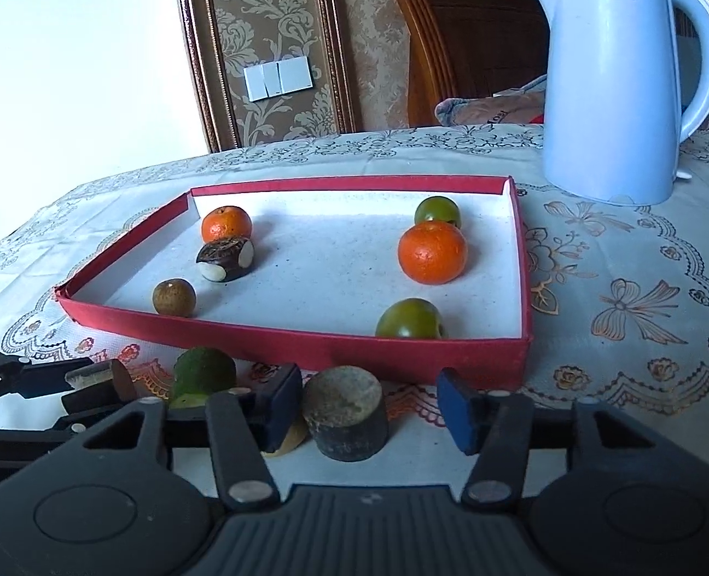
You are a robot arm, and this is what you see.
Input: Find the depth of the surface at (375,443). I need it in cm. Tell me briefly.
Output: Roughly 15.6 centimeters from the viewpoint.
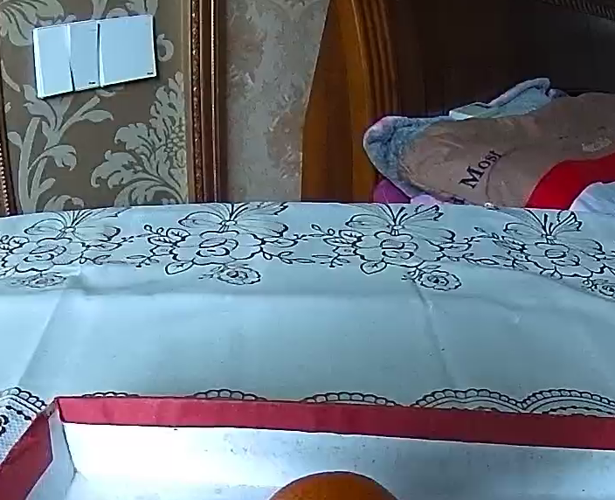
Input: Find the depth of the surface at (167,31). I need it in cm. Tell me briefly.
Output: Roughly 86.9 centimeters from the viewpoint.
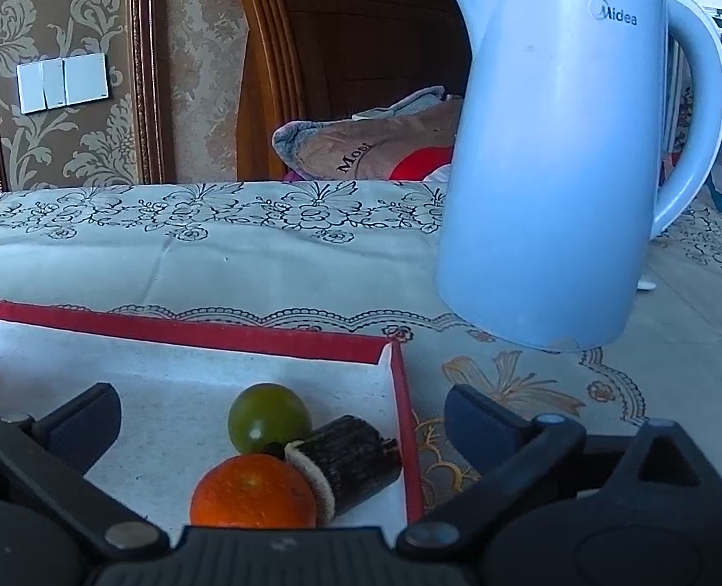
Input: Find the depth of the surface at (294,359). I need it in cm. Tell me briefly.
Output: Roughly 24.0 centimeters from the viewpoint.
